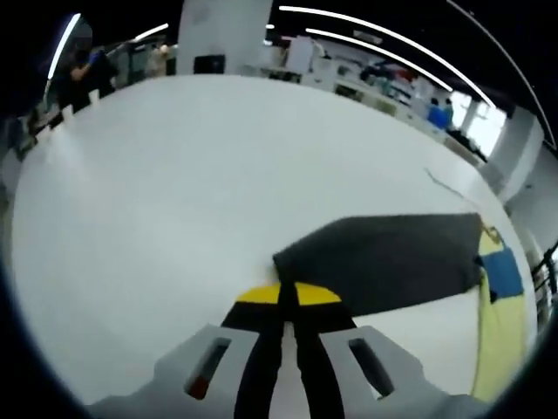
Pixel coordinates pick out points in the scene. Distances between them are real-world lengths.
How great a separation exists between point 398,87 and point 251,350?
6.211 metres

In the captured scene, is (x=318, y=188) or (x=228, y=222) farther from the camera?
(x=318, y=188)

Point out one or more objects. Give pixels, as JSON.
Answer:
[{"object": "shirt", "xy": [501, 323]}]

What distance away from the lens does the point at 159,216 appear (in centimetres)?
14.9

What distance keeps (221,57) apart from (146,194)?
2356 mm

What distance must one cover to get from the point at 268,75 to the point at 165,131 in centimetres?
238.6

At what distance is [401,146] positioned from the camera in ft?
1.392

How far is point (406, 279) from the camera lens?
0.442 feet

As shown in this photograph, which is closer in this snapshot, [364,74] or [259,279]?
[259,279]

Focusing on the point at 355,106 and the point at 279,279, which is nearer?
the point at 279,279

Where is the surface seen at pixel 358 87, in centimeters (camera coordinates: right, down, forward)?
(87.5, -141.2, 178.0)

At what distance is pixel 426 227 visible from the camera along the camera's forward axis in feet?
0.604

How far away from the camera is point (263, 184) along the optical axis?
20.6 cm

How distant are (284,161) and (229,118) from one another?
19.0 cm

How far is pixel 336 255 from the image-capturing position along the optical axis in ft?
0.479

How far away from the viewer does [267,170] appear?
0.740ft

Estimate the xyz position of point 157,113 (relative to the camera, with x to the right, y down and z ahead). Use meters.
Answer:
(-0.332, -0.238, 0.349)

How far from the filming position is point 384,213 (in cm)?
20.7
